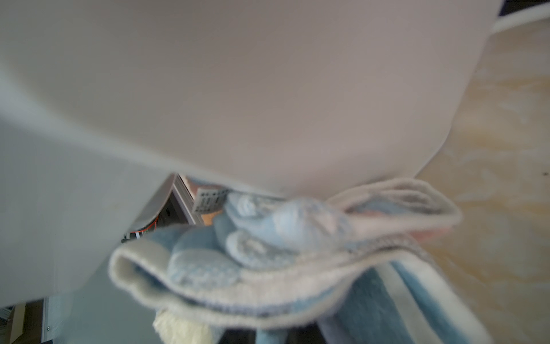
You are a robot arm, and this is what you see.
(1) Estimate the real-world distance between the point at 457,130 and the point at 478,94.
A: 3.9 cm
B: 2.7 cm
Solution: B
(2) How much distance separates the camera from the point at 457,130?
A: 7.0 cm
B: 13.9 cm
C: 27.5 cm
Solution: B
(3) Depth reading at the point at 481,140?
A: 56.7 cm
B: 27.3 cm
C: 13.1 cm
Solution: C
